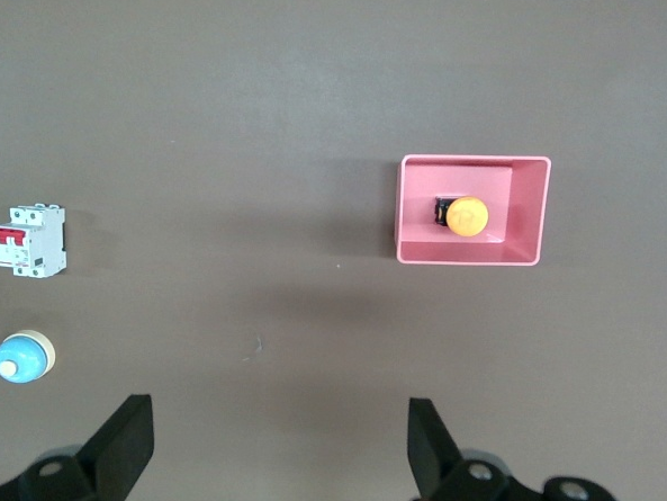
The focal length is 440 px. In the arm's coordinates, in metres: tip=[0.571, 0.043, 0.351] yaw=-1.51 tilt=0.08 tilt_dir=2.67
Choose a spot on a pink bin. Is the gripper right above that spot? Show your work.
Pink bin: pixel (511, 184)
Where the gripper would land: (313, 245)
Gap right in the image ≈ 0.224 m
Gap up in the image ≈ 0.070 m
Image right, in the arm's axes = (cos(yaw), sin(yaw)) = (cos(-1.51), sin(-1.51)) = (0.061, -0.998)
Image up, in the arm's axes = (-sin(yaw), cos(yaw)) = (0.998, 0.061)
Move = gap right × image right + gap up × image up = 0.224 × (0.061, -0.998) + 0.070 × (0.998, 0.061) = (0.084, -0.219) m
Target = tip + move = (0.571, 0.043) + (0.084, -0.219) = (0.655, -0.176) m
Length of the move = √(0.084² + (-0.219)²) = 0.235 m
Lined up (within 0.02 m)? 0.235 ≥ 0.02, so no
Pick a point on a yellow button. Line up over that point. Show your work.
Yellow button: pixel (466, 217)
Where the gripper would land: (313, 245)
Gap right in the image ≈ 0.150 m
Gap up in the image ≈ 0.041 m
Image right, in the arm's axes = (cos(yaw), sin(yaw)) = (cos(-1.51), sin(-1.51)) = (0.061, -0.998)
Image up, in the arm's axes = (-sin(yaw), cos(yaw)) = (0.998, 0.061)
Move = gap right × image right + gap up × image up = 0.150 × (0.061, -0.998) + 0.041 × (0.998, 0.061) = (0.050, -0.147) m
Target = tip + move = (0.571, 0.043) + (0.050, -0.147) = (0.621, -0.104) m
Length of the move = √(0.050² + (-0.147)²) = 0.155 m
Lined up to begin with (within 0.02 m)? 0.155 ≥ 0.02, so no
